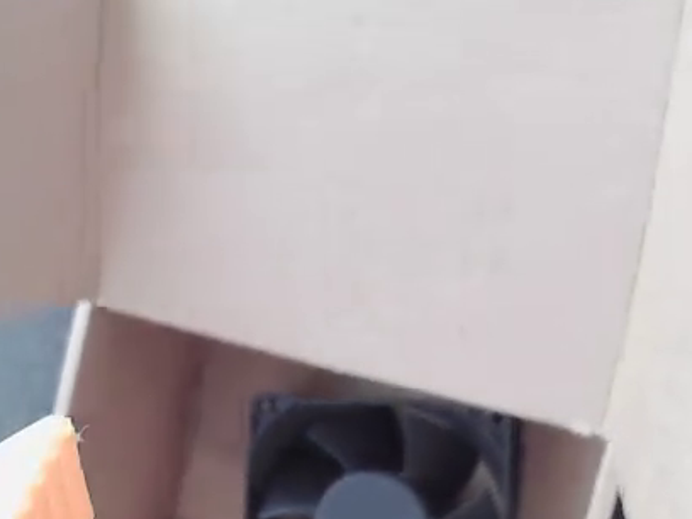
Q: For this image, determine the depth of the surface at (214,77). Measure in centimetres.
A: Its depth is about 25.1 centimetres.
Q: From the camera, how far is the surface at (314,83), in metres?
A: Roughly 0.239 metres.
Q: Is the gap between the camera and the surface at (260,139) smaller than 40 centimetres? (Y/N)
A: Y
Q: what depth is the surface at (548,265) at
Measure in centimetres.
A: It's about 22.8 centimetres away.
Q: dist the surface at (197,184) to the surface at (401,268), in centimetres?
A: Roughly 6.4 centimetres.
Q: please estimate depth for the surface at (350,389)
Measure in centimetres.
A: That's 35.5 centimetres.
